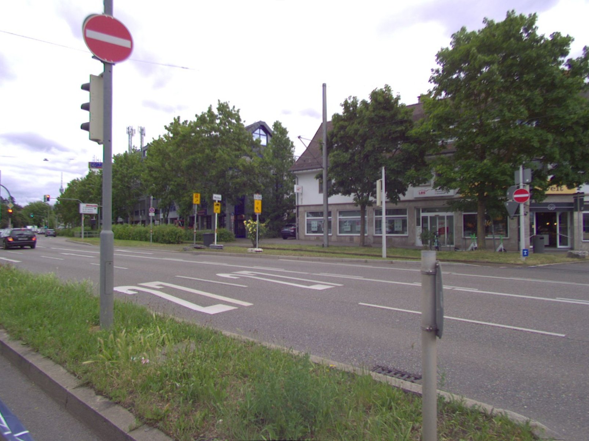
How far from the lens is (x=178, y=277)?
10.6m

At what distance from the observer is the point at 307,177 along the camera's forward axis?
110ft

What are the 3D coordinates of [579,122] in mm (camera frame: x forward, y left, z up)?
(16953, -12789, 4287)

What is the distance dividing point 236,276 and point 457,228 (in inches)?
802

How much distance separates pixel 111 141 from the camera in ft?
15.3

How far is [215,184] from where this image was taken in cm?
3747

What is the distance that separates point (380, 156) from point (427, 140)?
3.75m

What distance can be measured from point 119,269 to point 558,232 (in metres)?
26.4

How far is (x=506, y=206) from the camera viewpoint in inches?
773

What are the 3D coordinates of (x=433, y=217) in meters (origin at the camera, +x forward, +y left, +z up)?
(27.40, -10.18, 0.24)

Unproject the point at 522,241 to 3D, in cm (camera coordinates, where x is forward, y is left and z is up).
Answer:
(2414, -1466, -131)

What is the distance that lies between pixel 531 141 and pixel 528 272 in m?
9.04

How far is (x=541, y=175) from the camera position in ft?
61.7

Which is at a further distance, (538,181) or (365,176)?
(365,176)

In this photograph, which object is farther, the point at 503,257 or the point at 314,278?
the point at 503,257

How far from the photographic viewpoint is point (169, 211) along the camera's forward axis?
49205 millimetres

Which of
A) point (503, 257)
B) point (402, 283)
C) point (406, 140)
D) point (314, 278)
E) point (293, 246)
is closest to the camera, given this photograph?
point (402, 283)

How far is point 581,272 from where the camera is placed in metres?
12.7

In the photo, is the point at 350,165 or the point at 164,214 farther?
the point at 164,214

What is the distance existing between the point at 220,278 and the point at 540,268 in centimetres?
1180

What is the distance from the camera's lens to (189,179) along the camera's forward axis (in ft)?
142

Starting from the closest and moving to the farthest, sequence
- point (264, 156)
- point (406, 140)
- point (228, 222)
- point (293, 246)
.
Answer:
point (406, 140)
point (293, 246)
point (264, 156)
point (228, 222)

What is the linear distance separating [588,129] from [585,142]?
5.55ft
